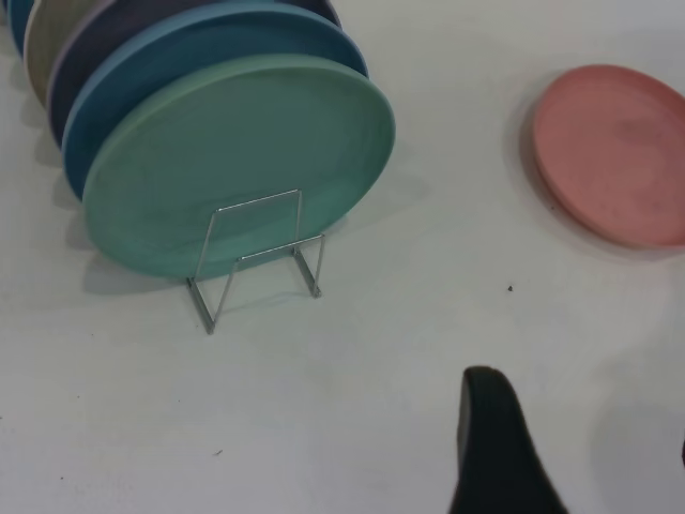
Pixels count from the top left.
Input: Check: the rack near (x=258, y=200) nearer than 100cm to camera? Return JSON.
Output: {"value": true}
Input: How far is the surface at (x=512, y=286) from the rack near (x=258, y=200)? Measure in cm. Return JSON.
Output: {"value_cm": 22.9}
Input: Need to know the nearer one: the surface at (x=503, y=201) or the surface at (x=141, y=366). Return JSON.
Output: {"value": "surface at (x=141, y=366)"}
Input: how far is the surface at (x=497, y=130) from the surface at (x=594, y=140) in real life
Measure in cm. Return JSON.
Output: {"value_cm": 9.4}
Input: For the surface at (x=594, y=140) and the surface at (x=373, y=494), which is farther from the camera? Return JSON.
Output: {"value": "surface at (x=594, y=140)"}
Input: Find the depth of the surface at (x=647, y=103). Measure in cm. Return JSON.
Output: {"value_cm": 64.9}
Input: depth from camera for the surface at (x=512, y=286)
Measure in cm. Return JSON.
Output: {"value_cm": 54.5}
